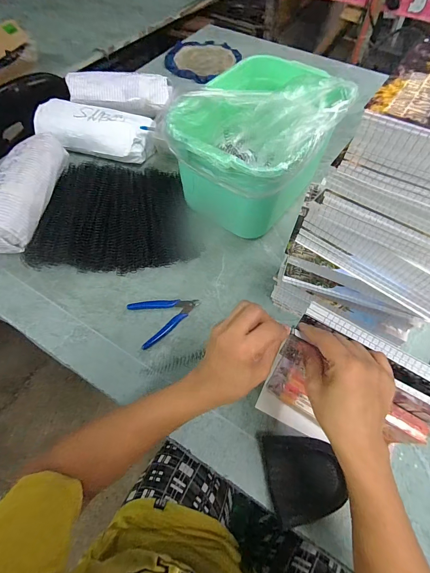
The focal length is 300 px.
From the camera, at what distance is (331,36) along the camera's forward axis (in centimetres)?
185.7

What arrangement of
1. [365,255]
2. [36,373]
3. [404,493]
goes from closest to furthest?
[365,255] < [404,493] < [36,373]

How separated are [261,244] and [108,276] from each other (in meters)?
0.312

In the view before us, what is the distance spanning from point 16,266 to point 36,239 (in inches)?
2.70

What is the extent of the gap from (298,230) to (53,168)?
53.7cm

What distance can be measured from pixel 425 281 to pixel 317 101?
41.1 cm

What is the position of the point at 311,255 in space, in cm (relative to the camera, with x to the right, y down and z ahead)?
(12.3, -3.9, 37.5)

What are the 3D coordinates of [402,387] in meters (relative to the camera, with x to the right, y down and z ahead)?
(0.186, 0.100, 0.293)

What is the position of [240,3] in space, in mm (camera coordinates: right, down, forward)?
(185, -2058, 2144)

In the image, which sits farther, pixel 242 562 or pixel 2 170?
pixel 2 170

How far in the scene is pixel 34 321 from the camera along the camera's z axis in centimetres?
52.7

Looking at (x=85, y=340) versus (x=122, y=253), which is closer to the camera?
(x=85, y=340)

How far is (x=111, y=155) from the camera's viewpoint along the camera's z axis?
2.399 feet

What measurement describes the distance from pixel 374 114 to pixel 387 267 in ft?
0.553

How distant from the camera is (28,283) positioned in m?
0.564

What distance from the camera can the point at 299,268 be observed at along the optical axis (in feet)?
1.409

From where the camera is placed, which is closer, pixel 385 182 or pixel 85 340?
pixel 385 182

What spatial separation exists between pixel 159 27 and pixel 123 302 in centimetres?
185.3

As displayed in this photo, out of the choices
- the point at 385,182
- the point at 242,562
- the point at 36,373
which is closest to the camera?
the point at 385,182

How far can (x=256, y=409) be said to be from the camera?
0.449m

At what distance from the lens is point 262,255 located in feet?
1.968

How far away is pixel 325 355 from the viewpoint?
0.912 ft

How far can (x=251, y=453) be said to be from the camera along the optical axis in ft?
1.389
